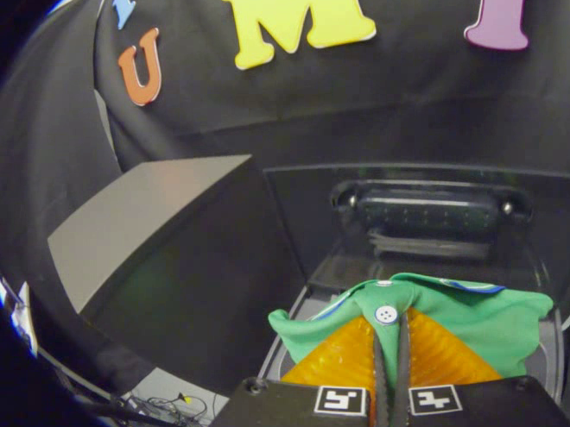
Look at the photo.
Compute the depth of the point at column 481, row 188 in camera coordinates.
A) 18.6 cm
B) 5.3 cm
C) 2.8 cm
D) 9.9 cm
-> A
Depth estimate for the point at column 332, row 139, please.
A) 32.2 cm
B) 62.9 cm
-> B
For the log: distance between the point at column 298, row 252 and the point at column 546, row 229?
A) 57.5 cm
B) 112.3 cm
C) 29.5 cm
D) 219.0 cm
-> C
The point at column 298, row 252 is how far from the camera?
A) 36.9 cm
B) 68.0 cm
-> A
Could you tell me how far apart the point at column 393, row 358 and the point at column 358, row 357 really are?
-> 1.5 cm
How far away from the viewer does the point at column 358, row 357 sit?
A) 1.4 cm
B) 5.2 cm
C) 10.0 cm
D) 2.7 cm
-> C
